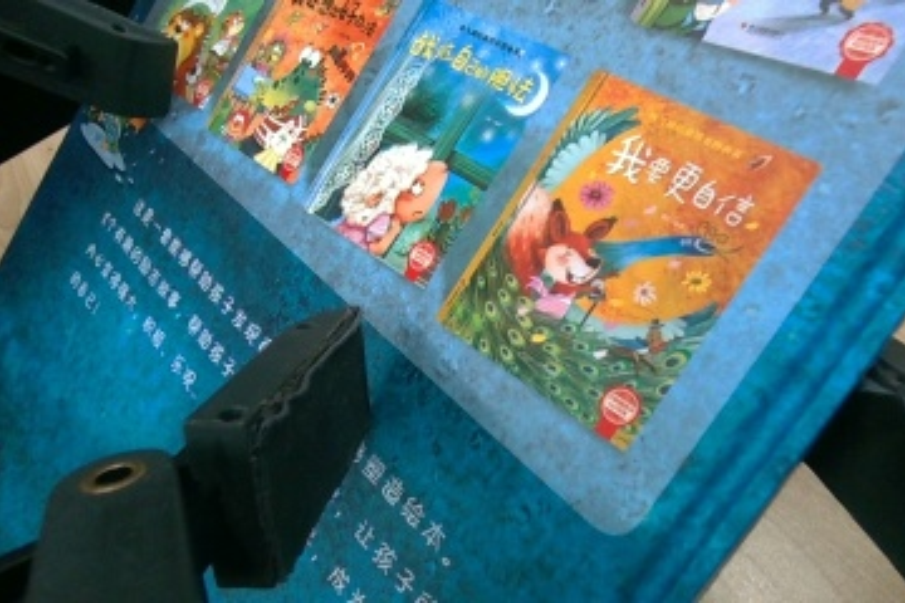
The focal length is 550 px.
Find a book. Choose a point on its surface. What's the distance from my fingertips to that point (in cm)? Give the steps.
Where the fingertips would meet: pixel (571, 333), depth ≈ 11.2 cm
Book: pixel (654, 202), depth ≈ 7.7 cm
Ahead = object depth - fingertip depth = 7.7 - 11.2 = -3.5 cm
Right of the fingertips ≈ 0.9 cm
Down from the fingertips ≈ -2.0 cm
Total distance = √(ahead² + right² + down²) = √((-3.5)² + 0.9² + (-2.0)²) = 4.1 cm
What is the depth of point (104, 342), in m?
0.138
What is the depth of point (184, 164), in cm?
14.2
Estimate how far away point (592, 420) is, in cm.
7.6
